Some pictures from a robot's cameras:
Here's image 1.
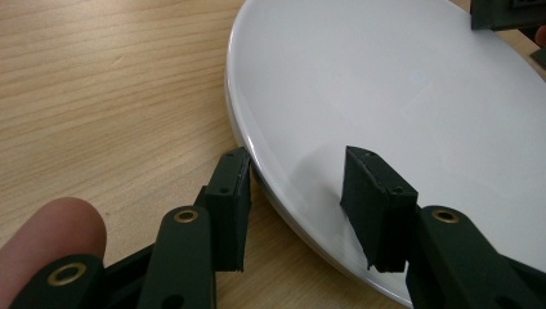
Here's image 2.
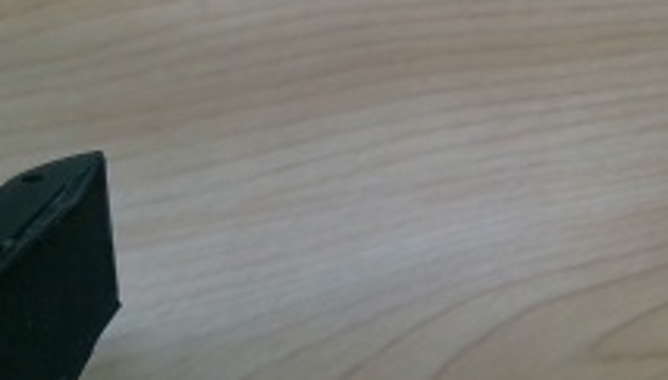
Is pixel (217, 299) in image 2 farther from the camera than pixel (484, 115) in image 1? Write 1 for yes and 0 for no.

0

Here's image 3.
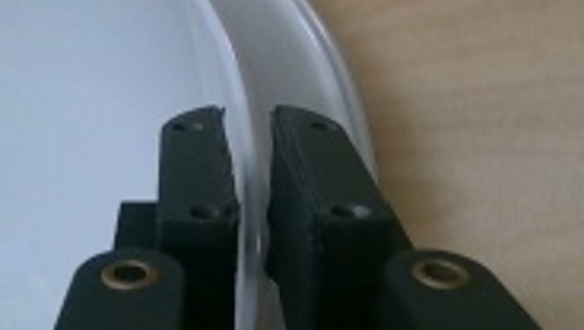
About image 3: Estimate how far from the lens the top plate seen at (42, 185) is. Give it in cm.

19.7

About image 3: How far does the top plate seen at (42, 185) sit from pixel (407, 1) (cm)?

11.4

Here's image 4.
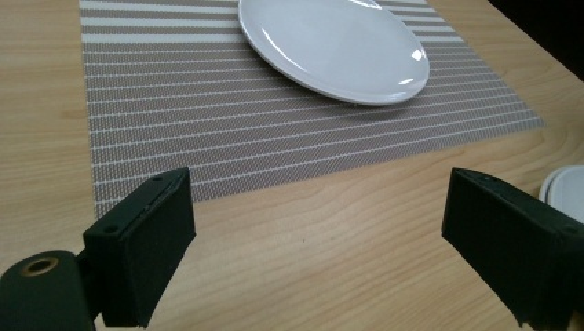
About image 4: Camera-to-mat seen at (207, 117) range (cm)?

21.8

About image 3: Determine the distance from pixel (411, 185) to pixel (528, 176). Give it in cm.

2.3

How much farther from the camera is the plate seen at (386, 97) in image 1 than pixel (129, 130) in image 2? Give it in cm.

2.4

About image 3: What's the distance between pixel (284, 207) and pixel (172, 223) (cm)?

1.9

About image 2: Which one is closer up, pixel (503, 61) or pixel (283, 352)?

pixel (283, 352)

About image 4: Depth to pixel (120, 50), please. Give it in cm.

23.1

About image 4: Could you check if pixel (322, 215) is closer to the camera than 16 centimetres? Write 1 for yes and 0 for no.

0

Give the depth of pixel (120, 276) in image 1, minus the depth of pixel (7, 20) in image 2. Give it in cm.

-8.5

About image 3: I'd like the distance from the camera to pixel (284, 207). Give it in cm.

9.0

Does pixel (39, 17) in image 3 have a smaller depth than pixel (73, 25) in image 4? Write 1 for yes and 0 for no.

1

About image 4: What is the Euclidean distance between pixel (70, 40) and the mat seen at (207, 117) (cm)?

12.0

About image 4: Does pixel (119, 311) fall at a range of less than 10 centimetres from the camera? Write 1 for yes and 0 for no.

1

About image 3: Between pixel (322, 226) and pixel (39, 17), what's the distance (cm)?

15.3

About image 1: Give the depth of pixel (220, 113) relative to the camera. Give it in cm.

14.0

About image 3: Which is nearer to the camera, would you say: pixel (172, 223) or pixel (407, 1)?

pixel (172, 223)

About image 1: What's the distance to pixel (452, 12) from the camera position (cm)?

19.1

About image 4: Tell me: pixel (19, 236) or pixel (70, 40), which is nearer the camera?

pixel (19, 236)

